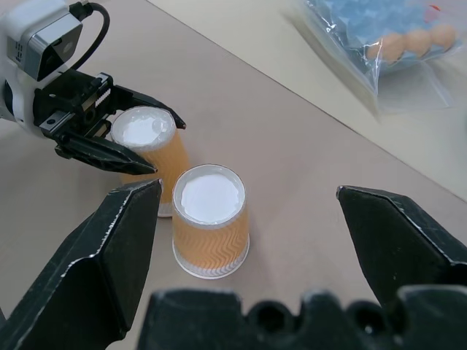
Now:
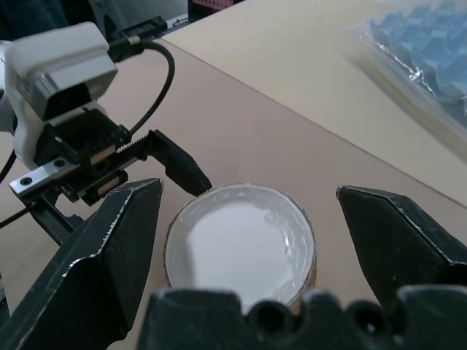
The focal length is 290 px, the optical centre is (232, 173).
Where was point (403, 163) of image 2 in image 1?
[314, 100]
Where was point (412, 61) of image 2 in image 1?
[331, 17]
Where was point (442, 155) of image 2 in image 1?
[345, 96]
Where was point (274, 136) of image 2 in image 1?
[212, 74]
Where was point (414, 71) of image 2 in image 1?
[330, 25]
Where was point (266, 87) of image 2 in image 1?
[208, 33]
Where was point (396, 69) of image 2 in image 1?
[318, 24]
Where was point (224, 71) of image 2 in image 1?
[170, 16]
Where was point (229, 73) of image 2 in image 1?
[174, 18]
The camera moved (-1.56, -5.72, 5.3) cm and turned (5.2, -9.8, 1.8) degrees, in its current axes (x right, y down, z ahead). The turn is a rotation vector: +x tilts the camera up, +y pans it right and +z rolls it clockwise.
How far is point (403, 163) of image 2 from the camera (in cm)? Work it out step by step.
Same point in image 1: (314, 100)
Lens distortion: small
With the camera's turn undone = (314, 100) rotated by (-5.2, 9.8, -1.8) degrees = (367, 120)
Parallax in y = 120 - 163 = -43 px
Pixels from centre = 120 - 173 = -53 px
Depth = (focal length * move down - pixels from centre * move ahead) / parallax = (290 * (-5.72) - (-53) * 5.3) / (-43) = (-1658.8 - (-280.9)) / (-43) = -1377.9 / (-43) = 32.0 cm
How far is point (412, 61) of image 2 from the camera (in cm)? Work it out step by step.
Same point in image 1: (331, 17)
Lens distortion: small
With the camera's turn undone = (331, 17) rotated by (-5.2, 9.8, -1.8) degrees = (379, 36)
Parallax in x = 379 - 412 = -33 px
Pixels from centre = 379 - 232 = 147 px
Depth = (focal length * move right - pixels from centre * move ahead) / parallax = (290 * (-1.56) - 147 * 5.3) / (-33) = (-452.4 - 779.1) / (-33) = -1231.5 / (-33) = 37.3 cm
